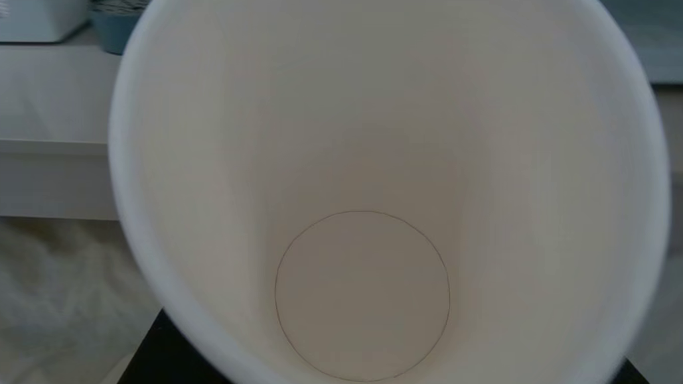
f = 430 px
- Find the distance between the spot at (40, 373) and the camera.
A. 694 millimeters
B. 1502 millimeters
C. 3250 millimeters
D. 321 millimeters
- A.
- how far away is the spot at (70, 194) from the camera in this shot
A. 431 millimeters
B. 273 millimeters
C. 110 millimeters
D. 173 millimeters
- A.
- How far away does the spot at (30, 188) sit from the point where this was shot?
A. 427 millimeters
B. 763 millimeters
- A.
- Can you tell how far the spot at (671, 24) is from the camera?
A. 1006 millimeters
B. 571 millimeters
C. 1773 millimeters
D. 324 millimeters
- B.
